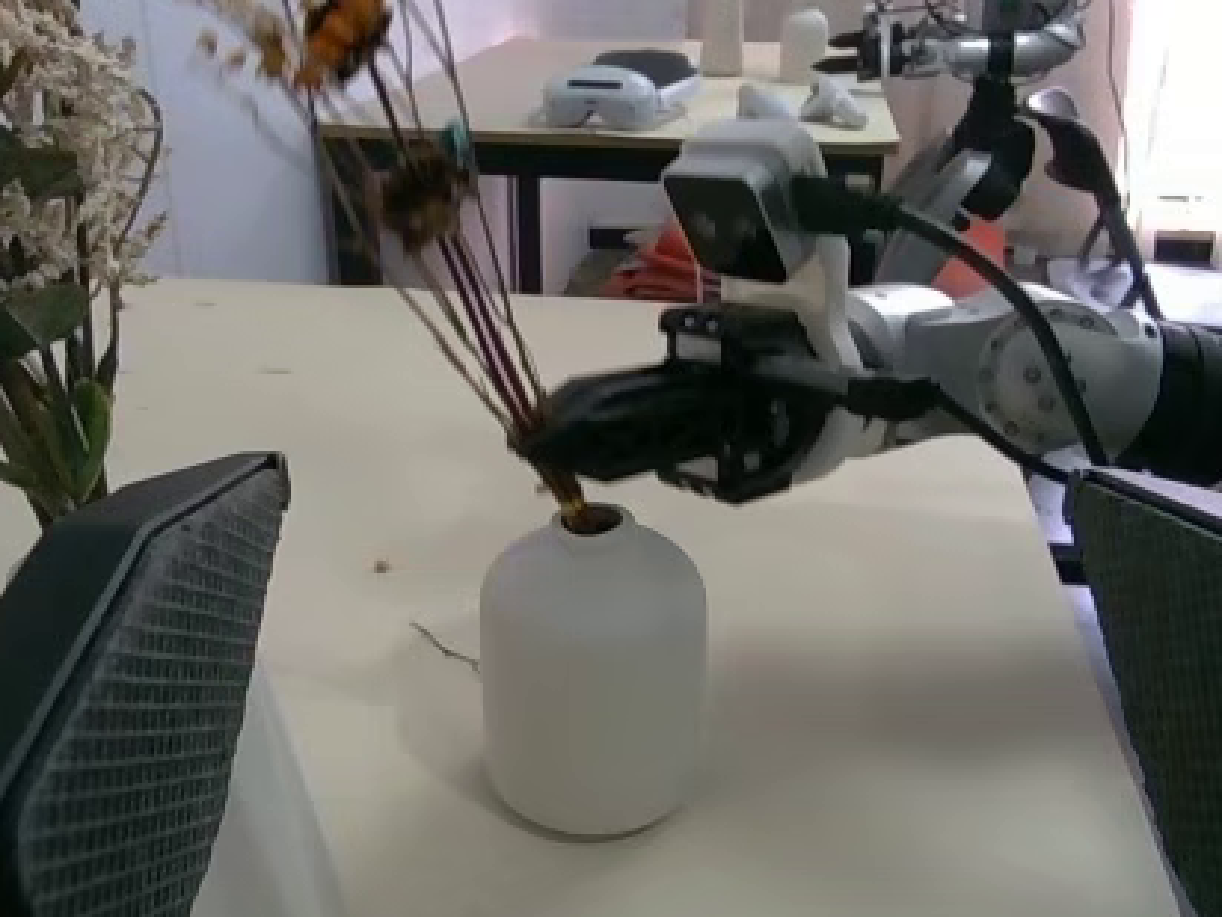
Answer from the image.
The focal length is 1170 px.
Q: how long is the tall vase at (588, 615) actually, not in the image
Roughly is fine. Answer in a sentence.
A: In the real world, the longest dimension of the tall vase at (588, 615) is about 10 centimetres.
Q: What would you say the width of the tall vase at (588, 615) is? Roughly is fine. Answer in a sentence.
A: The physical width of the tall vase at (588, 615) comes out to 7 centimetres.
